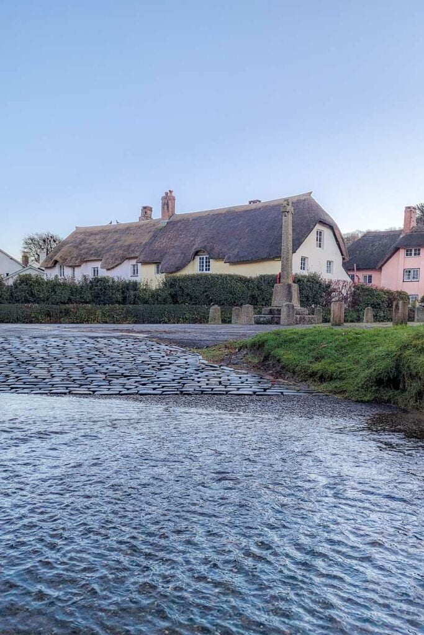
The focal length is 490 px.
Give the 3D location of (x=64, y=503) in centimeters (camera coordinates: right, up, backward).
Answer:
(-78, -99, -262)

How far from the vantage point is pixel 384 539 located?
2307 millimetres

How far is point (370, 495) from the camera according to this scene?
9.25 feet

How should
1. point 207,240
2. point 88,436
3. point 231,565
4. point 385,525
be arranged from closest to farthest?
point 231,565, point 385,525, point 88,436, point 207,240

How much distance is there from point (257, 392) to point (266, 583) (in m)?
4.19

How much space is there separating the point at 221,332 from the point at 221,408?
9.34m

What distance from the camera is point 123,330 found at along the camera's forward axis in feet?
51.4

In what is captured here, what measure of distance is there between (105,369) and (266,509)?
18.2ft

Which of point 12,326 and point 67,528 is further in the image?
point 12,326

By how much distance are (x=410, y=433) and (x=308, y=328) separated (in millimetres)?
4875

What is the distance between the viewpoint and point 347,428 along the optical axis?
14.5ft

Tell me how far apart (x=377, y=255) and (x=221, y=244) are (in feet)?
67.0

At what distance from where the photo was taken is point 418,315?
84.2 feet

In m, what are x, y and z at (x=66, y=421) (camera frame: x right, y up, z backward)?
(-1.30, -0.94, -4.43)

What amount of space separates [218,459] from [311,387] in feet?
10.9

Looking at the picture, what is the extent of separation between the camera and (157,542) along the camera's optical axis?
2.24 metres

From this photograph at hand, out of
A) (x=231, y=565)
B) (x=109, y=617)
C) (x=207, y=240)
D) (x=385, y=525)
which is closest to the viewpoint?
(x=109, y=617)

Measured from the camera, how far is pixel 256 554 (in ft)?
7.04

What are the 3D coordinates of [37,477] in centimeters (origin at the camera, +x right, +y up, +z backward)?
(-105, -97, -299)

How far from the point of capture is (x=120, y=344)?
11.2 m

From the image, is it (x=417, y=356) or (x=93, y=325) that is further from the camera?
(x=93, y=325)

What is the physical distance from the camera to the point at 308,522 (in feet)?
8.03
